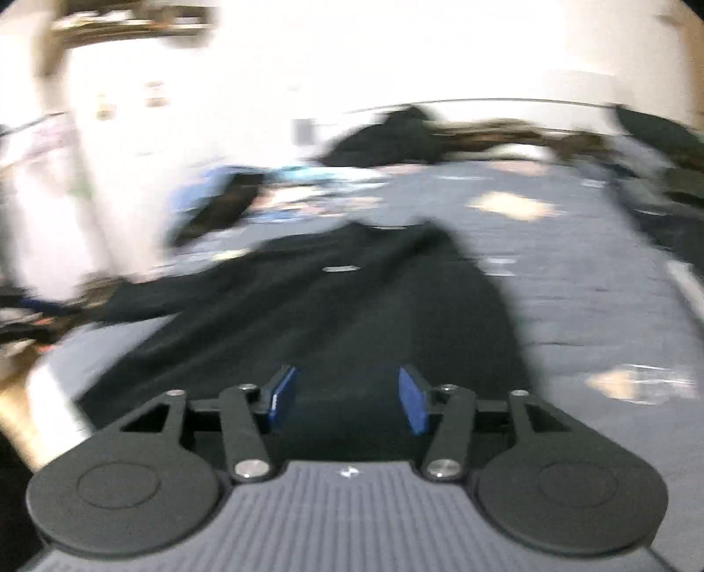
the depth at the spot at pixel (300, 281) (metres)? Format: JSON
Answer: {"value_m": 0.56}
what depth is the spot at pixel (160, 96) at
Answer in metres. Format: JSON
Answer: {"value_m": 1.74}
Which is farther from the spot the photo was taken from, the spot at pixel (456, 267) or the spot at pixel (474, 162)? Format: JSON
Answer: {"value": "spot at pixel (474, 162)"}
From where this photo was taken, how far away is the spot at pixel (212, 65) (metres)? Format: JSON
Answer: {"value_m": 2.03}
